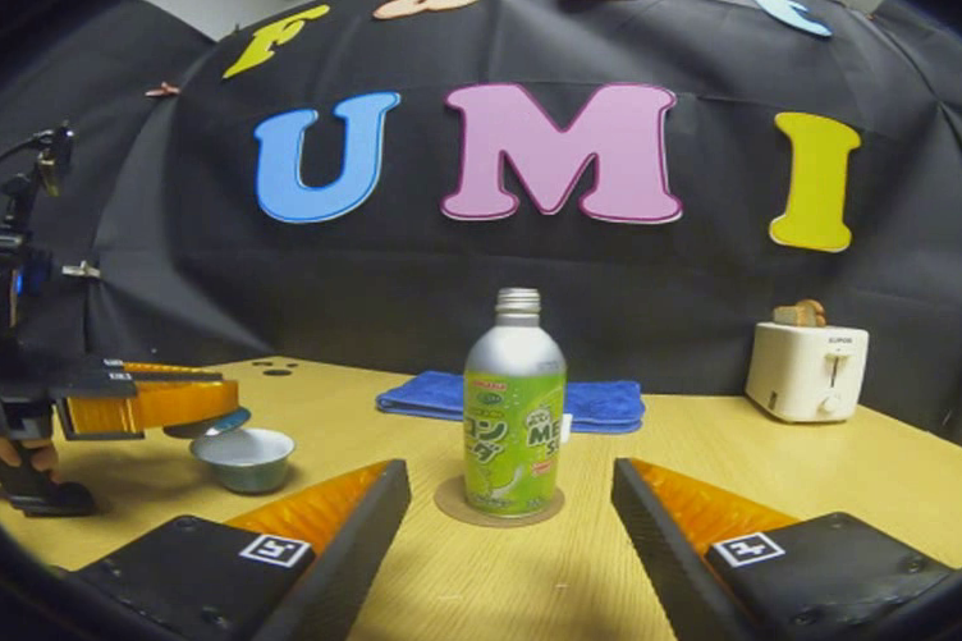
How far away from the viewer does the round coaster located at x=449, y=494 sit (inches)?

11.1

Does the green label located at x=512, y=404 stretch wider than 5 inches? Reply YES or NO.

NO

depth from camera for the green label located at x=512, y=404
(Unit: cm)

23.9

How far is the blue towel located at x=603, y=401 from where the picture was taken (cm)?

49.7

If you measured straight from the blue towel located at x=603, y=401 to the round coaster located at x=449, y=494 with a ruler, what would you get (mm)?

272

